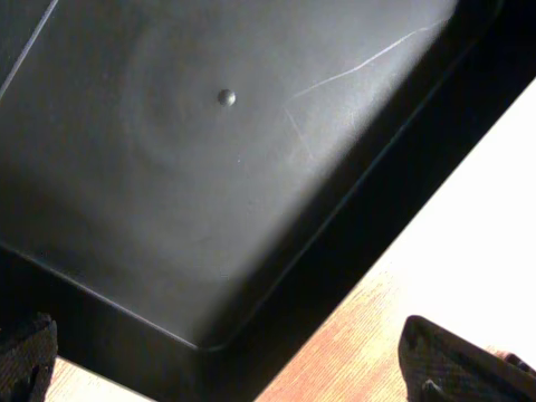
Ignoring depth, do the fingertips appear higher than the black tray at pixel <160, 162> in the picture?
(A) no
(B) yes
A
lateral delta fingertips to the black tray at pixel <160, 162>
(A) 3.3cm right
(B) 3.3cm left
B
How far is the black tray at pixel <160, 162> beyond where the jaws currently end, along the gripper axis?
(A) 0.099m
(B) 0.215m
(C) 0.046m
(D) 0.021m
A
